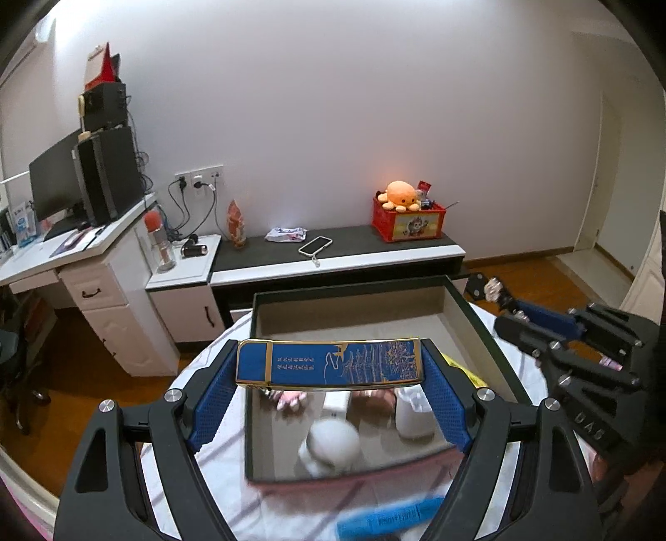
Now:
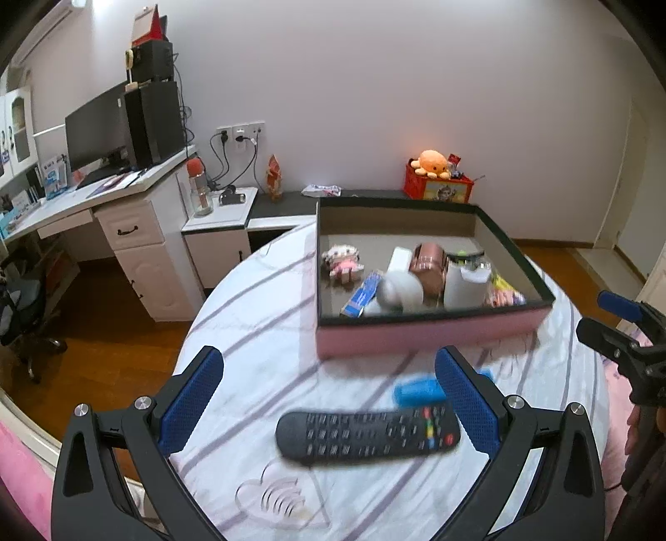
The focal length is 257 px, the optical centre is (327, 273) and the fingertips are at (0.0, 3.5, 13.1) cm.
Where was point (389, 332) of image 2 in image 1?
[324, 481]
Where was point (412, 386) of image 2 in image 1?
[354, 523]
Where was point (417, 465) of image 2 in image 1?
out of view
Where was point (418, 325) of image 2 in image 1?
[355, 476]
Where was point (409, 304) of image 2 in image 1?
[341, 461]
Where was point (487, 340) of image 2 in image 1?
[446, 459]
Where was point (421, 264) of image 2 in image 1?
[365, 392]
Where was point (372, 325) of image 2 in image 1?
[303, 482]
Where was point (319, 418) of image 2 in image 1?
out of view
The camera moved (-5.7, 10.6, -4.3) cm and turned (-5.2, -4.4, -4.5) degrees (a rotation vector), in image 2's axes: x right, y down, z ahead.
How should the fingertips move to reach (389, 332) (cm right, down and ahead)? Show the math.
Same point in image 1: (324, 481)
Lens distortion: too large to triangulate
Depth ≈ 21.7 cm
Right of the camera ≈ 5.5 cm
Down from the camera ≈ 5.1 cm
Offset = (right, down, depth) - fingertips = (5.5, 5.1, 21.7) - (0.0, 3.5, 13.1) = (5.5, 1.6, 8.6) cm
Would the fingertips close on that exact spot? no
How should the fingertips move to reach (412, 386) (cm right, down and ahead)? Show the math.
Same point in image 1: (354, 523)
Lens distortion: too large to triangulate
Depth ≈ 19.8 cm
Right of the camera ≈ 7.3 cm
Down from the camera ≈ 9.7 cm
Offset = (right, down, depth) - fingertips = (7.3, 9.7, 19.8) - (0.0, 3.5, 13.1) = (7.3, 6.2, 6.7) cm
Would the fingertips close on that exact spot? no
